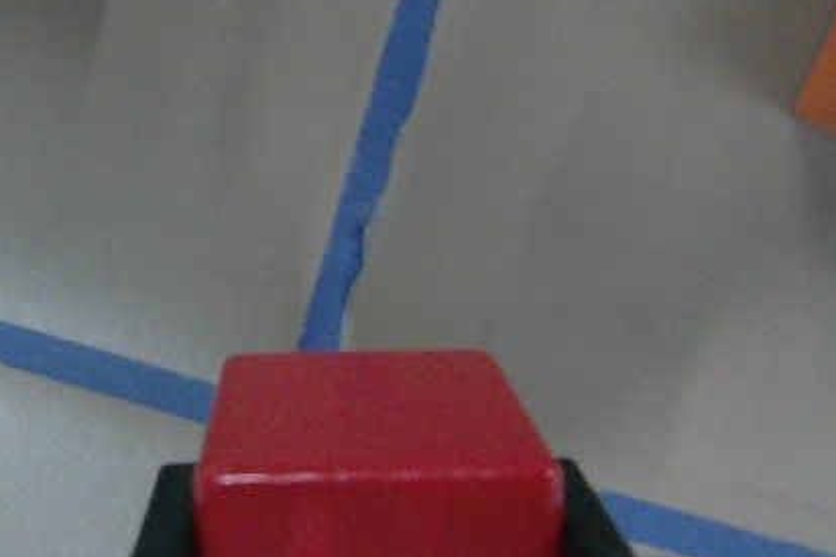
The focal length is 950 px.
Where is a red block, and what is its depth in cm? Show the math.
Pixel: (377, 478)
Opposite edges: (198, 506), (562, 506)
Size in the image = 562 - 198 = 364 px
Physical size ~ 4.9 cm
Depth = focal length * physical size / size in the image = 950 * 4.9 / 364 = 12.8 cm
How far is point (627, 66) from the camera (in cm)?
20.4
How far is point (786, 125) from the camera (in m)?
0.20
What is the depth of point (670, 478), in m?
0.21
